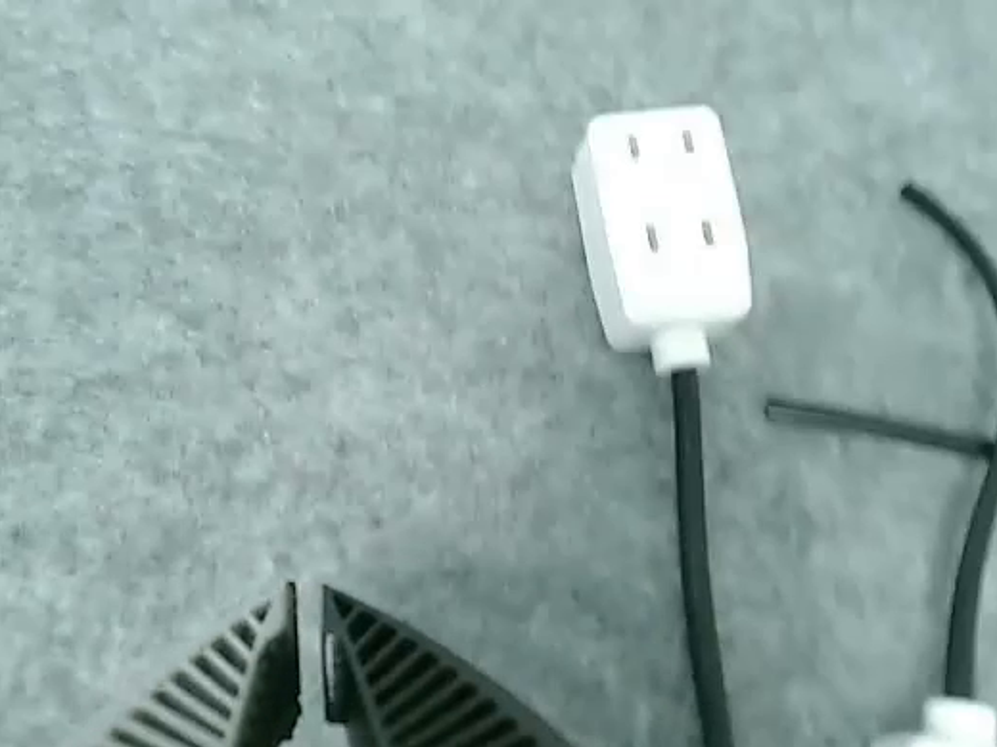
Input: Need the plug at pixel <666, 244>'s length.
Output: 1.9 inches
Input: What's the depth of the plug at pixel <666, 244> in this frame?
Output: 6.0 inches
